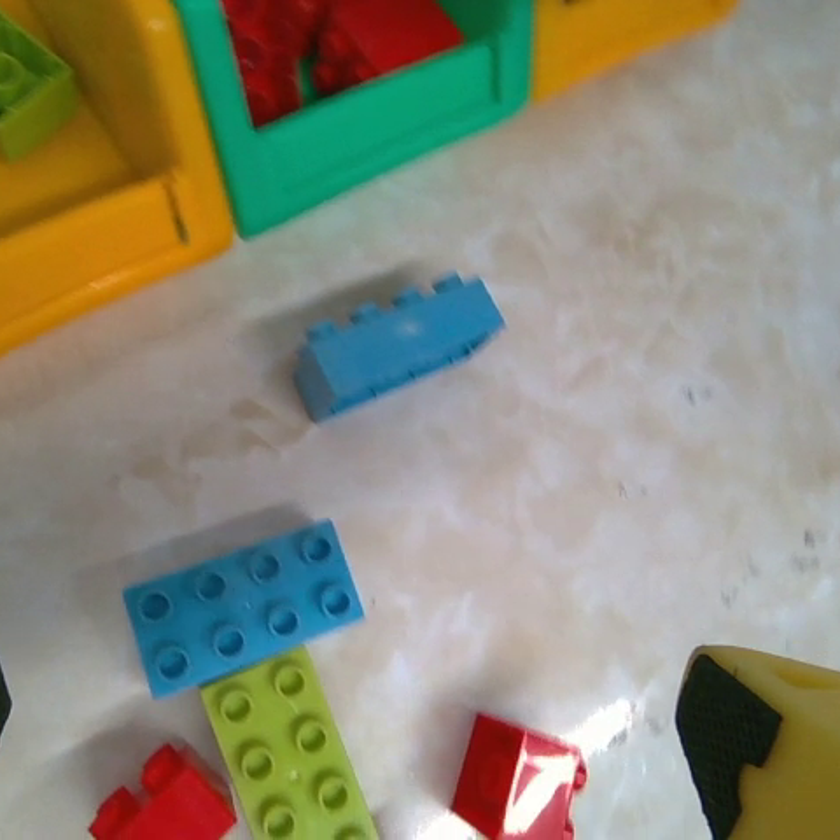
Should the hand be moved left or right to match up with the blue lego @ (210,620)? left
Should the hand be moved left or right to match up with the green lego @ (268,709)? left
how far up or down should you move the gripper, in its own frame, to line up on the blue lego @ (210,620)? down by 0.062 m
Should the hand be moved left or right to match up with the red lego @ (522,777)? right
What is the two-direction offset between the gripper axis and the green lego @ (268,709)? left by 0.019 m and down by 0.084 m
